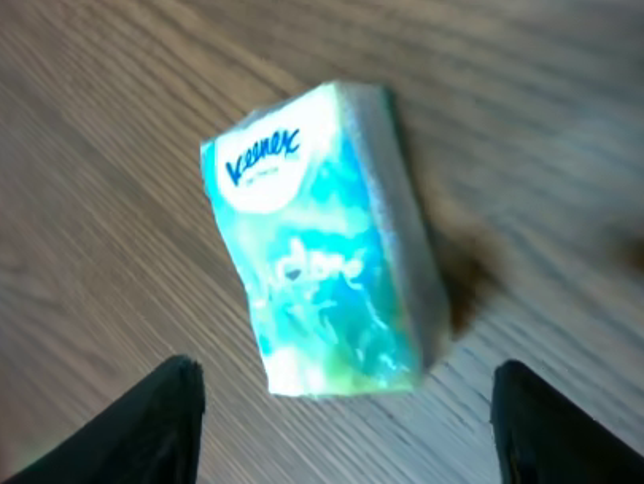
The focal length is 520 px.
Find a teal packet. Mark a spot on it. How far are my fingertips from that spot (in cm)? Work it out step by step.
Where the fingertips would meet: pixel (358, 384), depth ≈ 9.5 cm
Teal packet: pixel (309, 190), depth ≈ 12.4 cm
Ahead = object depth − fingertip depth = 12.4 − 9.5 = 2.9 cm
Right of the fingertips ≈ -1.2 cm
Down from the fingertips ≈ -3.6 cm
Distance = √(ahead² + right² + down²) = √(2.9² + (-1.2)² + (-3.6)²) = 4.8 cm
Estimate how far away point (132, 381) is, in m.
0.231
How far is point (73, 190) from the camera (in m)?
0.233
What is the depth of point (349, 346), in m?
0.127
